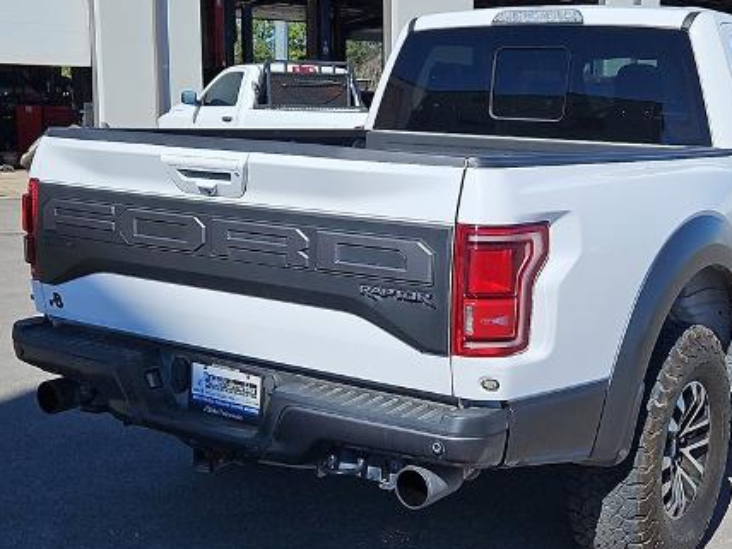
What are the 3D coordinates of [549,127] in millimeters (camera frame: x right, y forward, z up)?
(830, 4592, 665)

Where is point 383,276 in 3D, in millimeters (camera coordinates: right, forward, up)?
(51, 2882, -5)

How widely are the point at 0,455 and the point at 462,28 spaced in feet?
9.70

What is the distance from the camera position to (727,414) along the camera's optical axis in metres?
3.84

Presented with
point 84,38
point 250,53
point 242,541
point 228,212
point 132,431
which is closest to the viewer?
point 228,212

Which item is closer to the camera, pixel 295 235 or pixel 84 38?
pixel 295 235

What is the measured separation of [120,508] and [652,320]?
232cm

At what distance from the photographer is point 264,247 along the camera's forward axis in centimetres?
313

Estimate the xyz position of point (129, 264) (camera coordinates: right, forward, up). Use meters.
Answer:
(-0.80, 3.56, 0.04)

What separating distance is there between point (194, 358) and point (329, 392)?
0.57 m

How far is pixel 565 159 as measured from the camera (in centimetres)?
294

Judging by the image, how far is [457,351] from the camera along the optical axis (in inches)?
111

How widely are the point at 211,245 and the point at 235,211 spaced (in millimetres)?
151

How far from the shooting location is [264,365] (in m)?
3.24

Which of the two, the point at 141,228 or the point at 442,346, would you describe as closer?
the point at 442,346

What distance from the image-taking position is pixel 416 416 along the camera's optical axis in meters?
2.87

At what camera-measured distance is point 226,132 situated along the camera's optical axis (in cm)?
451

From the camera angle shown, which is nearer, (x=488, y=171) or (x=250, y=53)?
(x=488, y=171)

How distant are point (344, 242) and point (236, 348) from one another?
0.58 meters

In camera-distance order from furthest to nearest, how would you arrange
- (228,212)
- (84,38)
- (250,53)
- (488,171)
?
(250,53) > (84,38) > (228,212) > (488,171)

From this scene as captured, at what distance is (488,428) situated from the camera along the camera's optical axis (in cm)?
279

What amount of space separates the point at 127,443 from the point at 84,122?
15.7 m

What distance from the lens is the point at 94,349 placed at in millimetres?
3600
